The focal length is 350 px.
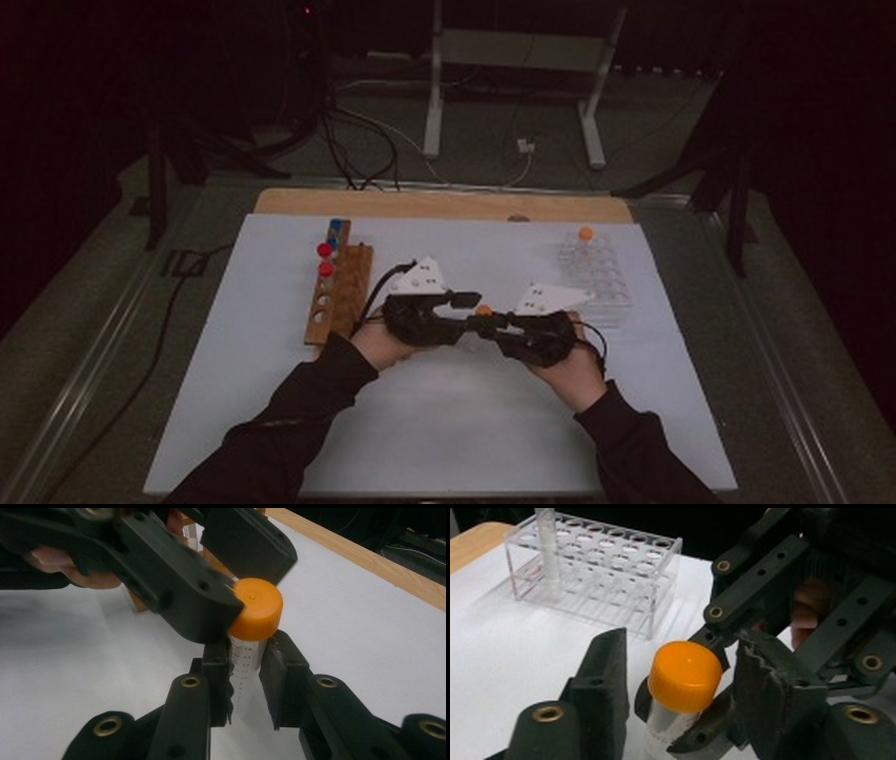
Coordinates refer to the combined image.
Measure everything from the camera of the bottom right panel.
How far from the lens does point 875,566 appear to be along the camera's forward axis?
0.131m

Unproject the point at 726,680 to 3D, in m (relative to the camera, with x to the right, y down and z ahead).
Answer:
(0.047, 0.041, 0.311)

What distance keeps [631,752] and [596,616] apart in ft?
0.517

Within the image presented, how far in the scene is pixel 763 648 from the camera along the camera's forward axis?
0.085 meters

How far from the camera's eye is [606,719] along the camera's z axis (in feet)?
0.247

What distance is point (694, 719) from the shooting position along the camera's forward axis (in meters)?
0.113

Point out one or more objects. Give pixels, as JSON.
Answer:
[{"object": "clear rack", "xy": [588, 563]}]

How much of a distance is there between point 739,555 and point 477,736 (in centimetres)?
21.6

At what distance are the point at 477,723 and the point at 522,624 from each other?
11.8 cm

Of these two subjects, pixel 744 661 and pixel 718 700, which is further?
pixel 718 700

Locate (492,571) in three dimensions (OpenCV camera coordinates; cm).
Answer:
(-21.2, -7.4, 39.8)

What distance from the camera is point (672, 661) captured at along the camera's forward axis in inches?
4.07

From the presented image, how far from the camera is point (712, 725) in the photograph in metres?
0.115

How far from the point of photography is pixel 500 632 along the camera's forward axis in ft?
1.053

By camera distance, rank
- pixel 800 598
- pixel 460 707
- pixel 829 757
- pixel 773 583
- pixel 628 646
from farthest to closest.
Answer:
pixel 628 646 → pixel 460 707 → pixel 800 598 → pixel 773 583 → pixel 829 757

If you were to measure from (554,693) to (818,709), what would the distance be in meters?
0.241

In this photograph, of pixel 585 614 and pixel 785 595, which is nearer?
pixel 785 595

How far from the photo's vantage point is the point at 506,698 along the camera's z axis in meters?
0.265
